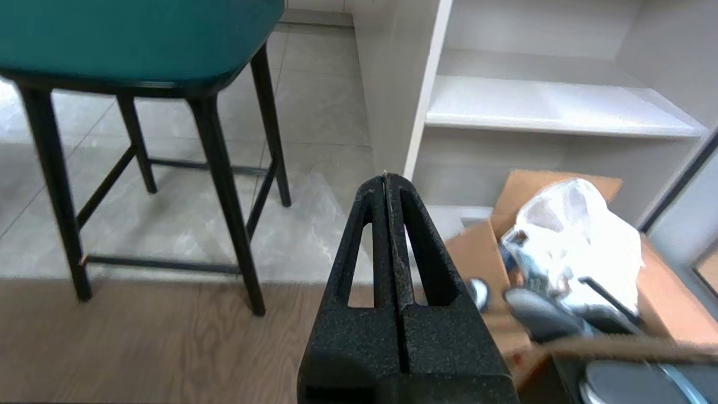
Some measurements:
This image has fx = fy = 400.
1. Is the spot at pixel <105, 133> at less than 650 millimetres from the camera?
no
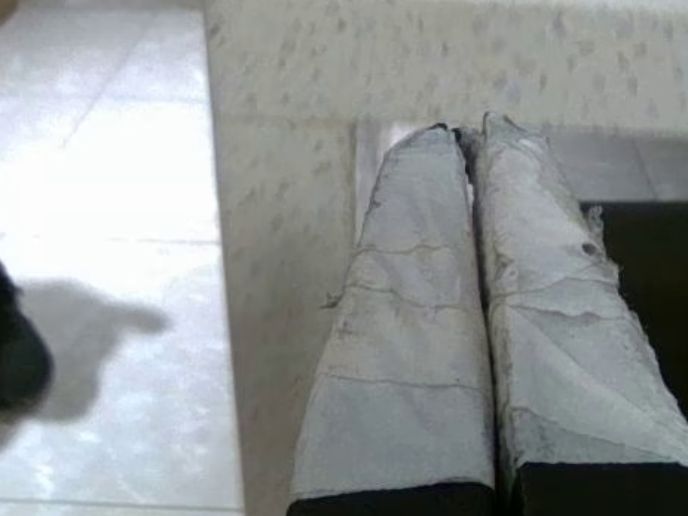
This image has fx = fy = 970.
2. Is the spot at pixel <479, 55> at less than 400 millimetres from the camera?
yes
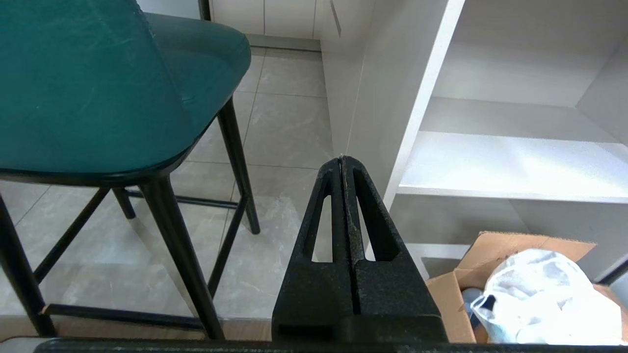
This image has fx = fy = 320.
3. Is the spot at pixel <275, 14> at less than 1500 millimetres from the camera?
no
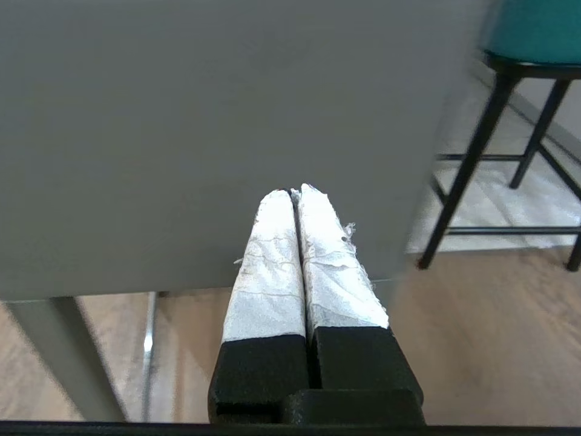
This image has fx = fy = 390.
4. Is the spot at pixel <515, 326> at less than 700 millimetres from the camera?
no
